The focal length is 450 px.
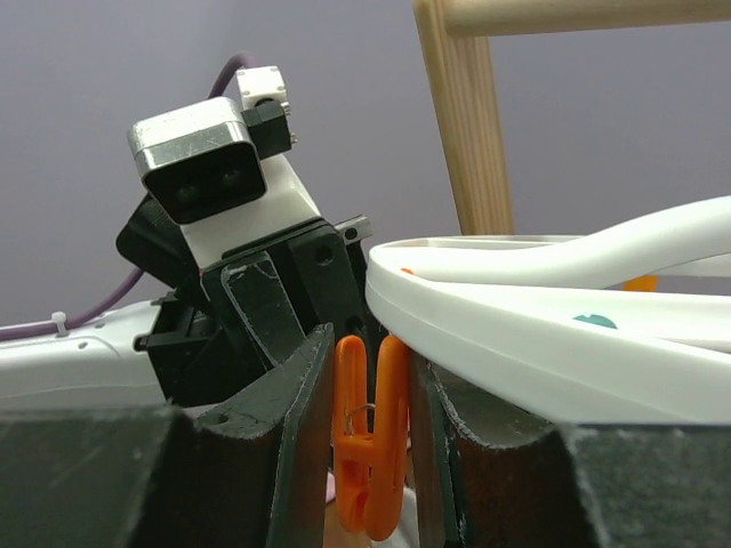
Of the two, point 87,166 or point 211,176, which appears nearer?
point 211,176

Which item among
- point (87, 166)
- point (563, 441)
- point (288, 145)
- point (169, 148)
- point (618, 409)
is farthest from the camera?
point (87, 166)

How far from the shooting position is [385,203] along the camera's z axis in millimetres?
802

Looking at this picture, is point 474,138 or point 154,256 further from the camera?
point 474,138

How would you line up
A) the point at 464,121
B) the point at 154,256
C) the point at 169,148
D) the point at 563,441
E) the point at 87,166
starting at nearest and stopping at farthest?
1. the point at 563,441
2. the point at 169,148
3. the point at 154,256
4. the point at 464,121
5. the point at 87,166

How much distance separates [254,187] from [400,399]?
0.111m

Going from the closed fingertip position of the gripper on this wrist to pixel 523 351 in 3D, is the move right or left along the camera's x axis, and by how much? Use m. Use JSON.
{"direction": "right", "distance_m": 0.031}

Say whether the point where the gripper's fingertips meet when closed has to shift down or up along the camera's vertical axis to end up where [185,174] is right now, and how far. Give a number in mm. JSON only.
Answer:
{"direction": "up", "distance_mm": 58}

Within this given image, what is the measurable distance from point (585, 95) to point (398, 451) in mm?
672

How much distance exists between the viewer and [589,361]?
7.9cm

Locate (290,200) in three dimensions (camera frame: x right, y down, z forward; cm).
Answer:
(-3.8, -3.7, 20.4)

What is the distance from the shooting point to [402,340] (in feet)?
0.405

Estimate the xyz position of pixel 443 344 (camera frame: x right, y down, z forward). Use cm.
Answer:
(1.6, 1.5, 10.7)

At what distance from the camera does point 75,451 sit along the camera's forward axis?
3.2cm

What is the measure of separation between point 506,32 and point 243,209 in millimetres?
210

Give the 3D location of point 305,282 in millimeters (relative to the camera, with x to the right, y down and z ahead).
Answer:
(-29, 1, 192)

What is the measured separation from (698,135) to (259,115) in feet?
1.916

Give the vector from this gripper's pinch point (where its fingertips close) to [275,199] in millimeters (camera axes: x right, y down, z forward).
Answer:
(-43, -55, 52)

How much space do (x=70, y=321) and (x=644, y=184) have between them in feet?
2.270

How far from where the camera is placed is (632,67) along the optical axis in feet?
1.886

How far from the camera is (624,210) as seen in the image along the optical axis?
2.202 feet

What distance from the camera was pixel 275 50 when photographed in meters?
0.616

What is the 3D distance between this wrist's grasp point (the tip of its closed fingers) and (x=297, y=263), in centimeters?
5.7

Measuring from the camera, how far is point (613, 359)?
75 millimetres

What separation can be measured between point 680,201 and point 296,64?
0.560 metres

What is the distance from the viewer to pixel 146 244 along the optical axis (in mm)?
263

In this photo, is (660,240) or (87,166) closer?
(660,240)
